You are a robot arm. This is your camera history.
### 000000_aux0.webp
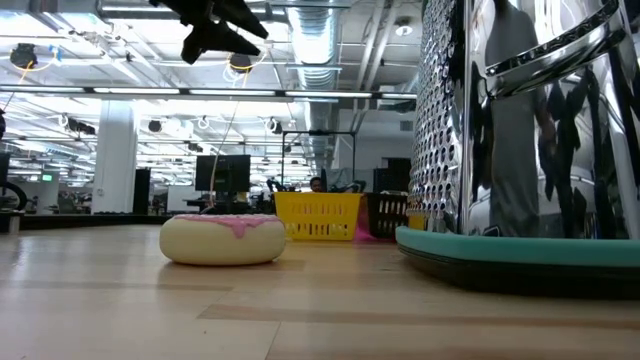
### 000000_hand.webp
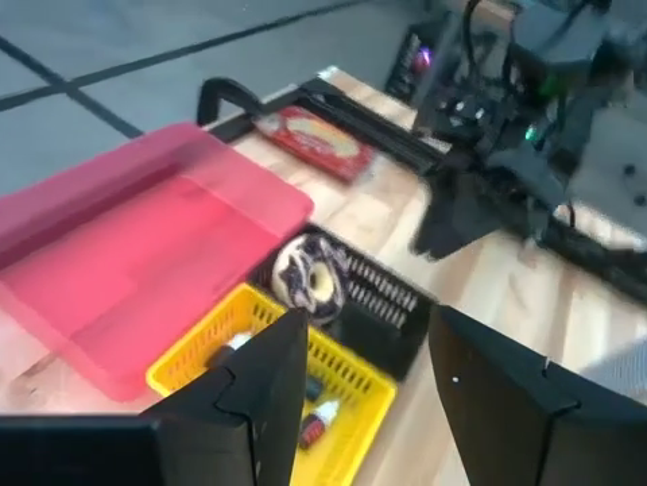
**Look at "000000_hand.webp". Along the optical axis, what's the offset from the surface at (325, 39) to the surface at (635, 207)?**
Roughly -0.57 m

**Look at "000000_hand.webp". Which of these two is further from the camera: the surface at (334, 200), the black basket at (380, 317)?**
The surface at (334, 200)

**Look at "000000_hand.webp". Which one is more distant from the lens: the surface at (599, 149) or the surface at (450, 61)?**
The surface at (599, 149)

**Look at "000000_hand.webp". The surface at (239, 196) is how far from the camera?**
Roughly 0.50 m

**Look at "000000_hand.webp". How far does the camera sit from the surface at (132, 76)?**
Roughly 2.24 m

